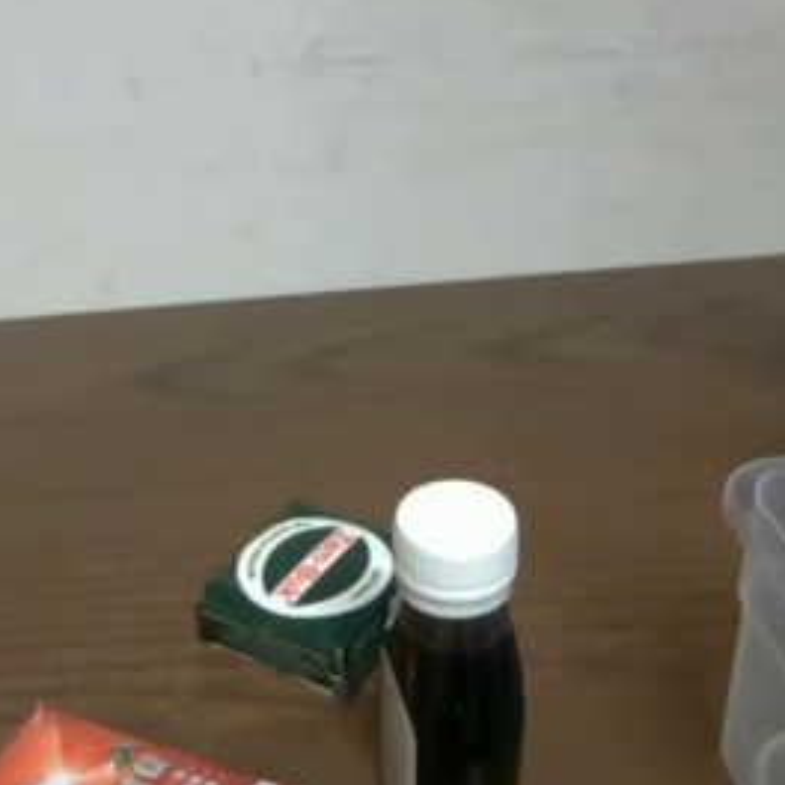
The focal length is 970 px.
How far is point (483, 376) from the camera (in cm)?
52.6
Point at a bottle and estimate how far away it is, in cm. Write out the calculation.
Pixel: (453, 673)
Endpoints: (385, 680), (521, 680)
Span in the image = 521 − 385 = 136 px
Real span ≈ 3.5 cm
Distance = focal length × real span / span in the image = 970 × 3.5 / 136 = 25.0 cm
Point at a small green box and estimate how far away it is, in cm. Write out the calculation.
Pixel: (295, 602)
Endpoints: (273, 667), (336, 519)
Span in the image = √((336 − 273)² + (667 − 519)²) = 161 px
Real span ≈ 6.0 cm
Distance = focal length × real span / span in the image = 970 × 6.0 / 161 = 36.1 cm
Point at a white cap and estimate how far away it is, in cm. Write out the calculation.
Pixel: (453, 527)
Endpoints: (454, 480), (454, 616)
Span in the image = 616 − 480 = 136 px
Real span ≈ 3.3 cm
Distance = focal length × real span / span in the image = 970 × 3.3 / 136 = 23.5 cm
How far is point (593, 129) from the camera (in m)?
0.582
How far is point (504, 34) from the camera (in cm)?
54.5
